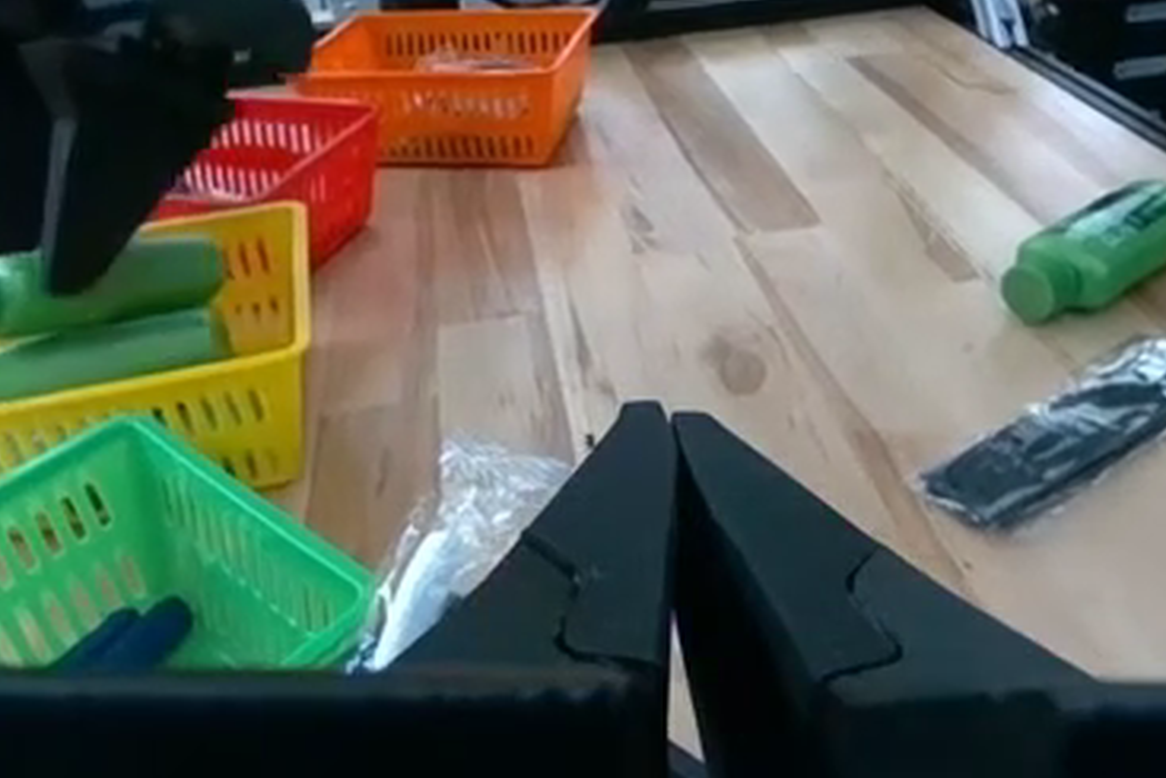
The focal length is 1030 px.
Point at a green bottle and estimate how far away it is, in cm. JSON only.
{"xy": [1126, 236], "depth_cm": 44.4}
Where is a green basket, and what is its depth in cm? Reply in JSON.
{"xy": [115, 525], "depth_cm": 32.5}
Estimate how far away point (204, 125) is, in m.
0.305
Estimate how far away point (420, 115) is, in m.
0.640
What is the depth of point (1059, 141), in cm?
60.7
